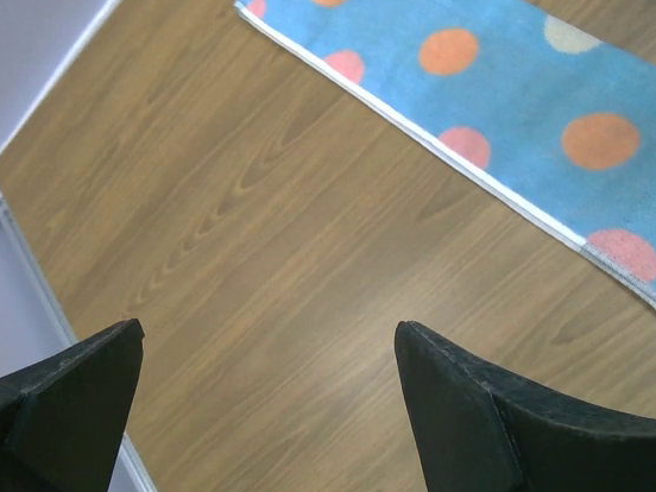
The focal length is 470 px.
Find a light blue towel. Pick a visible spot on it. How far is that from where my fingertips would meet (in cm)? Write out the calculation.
Where the fingertips would meet: at (268, 328), depth ≈ 14.9 cm
Light blue towel: at (535, 107), depth ≈ 35.0 cm
Forward = object depth - fingertip depth = 35.0 - 14.9 = 20.1 cm
Right of the fingertips ≈ 19.5 cm
Down from the fingertips ≈ -14.5 cm
Distance = sqrt(forward^2 + right^2 + down^2) = sqrt(20.1^2 + 19.5^2 + (-14.5)^2) = 31.5 cm
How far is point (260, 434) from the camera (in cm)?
41.4
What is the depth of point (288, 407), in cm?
40.7
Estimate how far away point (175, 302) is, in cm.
46.8
